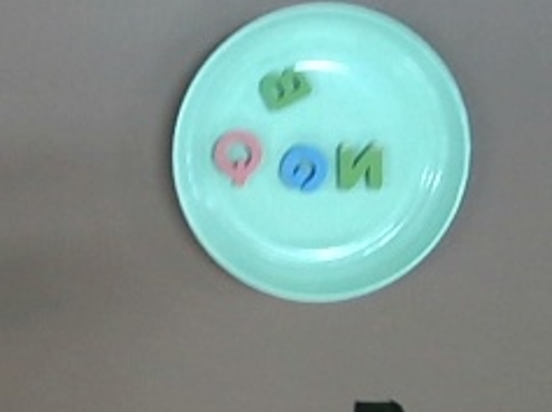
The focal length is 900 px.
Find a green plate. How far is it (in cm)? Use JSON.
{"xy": [320, 136], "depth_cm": 61.2}
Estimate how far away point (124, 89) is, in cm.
61.5
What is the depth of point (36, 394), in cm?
63.0
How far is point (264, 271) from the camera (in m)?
0.61
